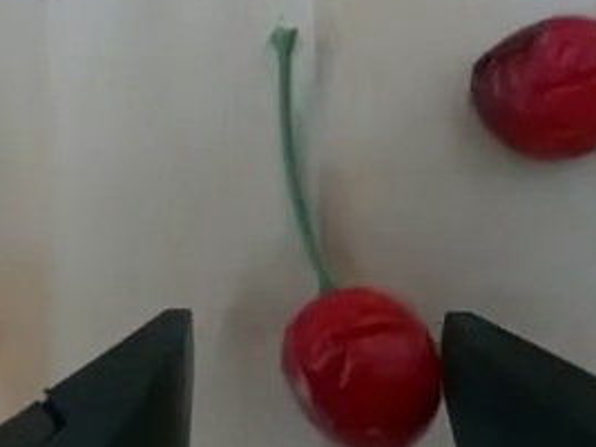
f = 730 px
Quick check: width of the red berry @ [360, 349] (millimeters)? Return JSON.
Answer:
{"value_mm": 23}
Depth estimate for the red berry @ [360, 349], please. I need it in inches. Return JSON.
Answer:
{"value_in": 3.9}
